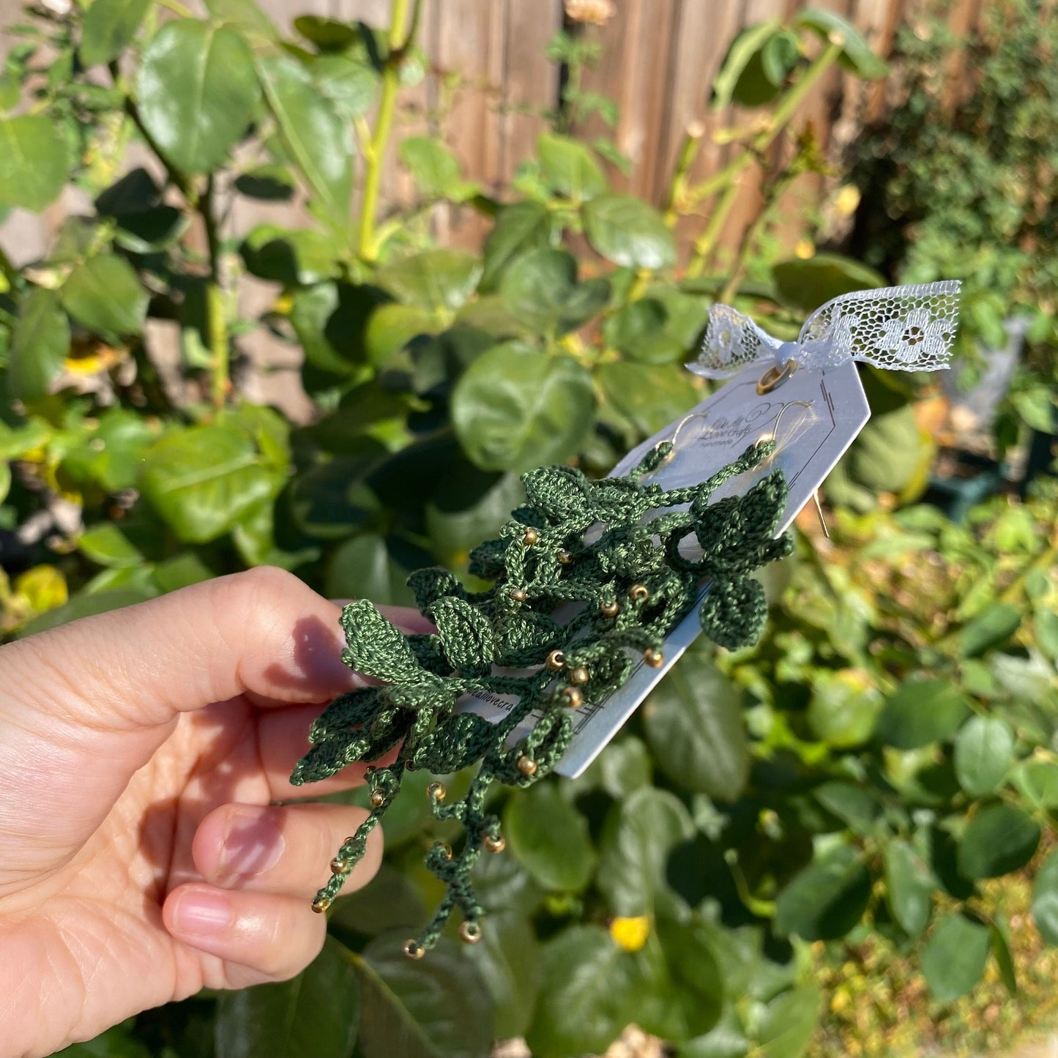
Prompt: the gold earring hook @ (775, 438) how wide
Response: Around 0.4 inches, I'd say.

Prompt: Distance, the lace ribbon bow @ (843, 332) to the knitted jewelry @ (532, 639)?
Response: Straight line: 3.0 inches.

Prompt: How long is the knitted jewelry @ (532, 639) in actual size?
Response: My estimate is 4.4 inches.

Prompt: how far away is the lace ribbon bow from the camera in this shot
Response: It's roughly 8.2 inches from the lens.

